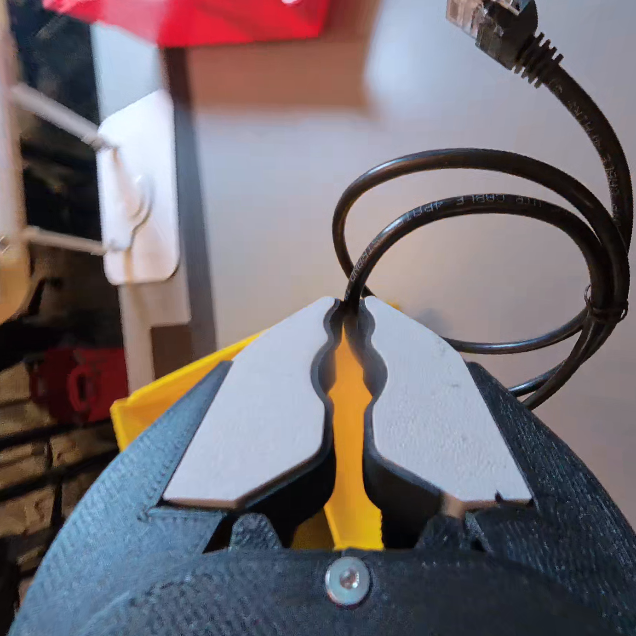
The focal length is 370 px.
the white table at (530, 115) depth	0.24 metres
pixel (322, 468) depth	0.07 metres
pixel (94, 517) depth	0.06 metres
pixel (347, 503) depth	0.34 metres
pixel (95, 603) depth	0.05 metres
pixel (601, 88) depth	0.22 metres
